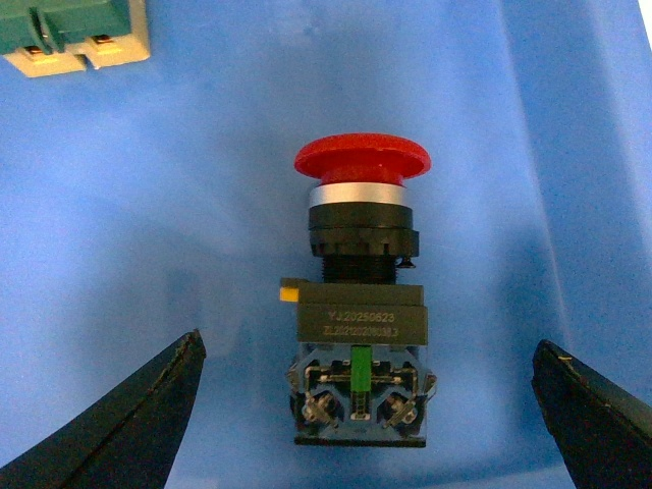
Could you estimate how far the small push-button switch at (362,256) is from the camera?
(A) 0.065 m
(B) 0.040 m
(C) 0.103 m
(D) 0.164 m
C
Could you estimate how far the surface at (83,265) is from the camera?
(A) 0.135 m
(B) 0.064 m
A
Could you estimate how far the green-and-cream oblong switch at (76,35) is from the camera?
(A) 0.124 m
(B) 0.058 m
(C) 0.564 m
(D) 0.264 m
A
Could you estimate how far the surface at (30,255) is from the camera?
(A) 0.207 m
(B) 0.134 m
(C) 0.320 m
B
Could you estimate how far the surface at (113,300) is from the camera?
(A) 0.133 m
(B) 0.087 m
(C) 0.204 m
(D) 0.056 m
A
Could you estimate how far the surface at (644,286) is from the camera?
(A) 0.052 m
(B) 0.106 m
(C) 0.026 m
B
